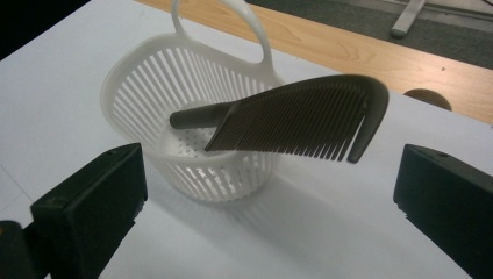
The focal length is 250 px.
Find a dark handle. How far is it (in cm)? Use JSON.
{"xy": [206, 116], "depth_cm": 20.1}
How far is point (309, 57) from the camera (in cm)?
33.5
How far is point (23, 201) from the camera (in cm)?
25.3
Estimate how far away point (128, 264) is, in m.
0.208
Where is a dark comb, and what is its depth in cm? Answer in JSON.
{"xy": [301, 119], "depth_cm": 11.9}
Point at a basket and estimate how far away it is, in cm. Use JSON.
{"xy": [174, 74], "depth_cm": 24.1}
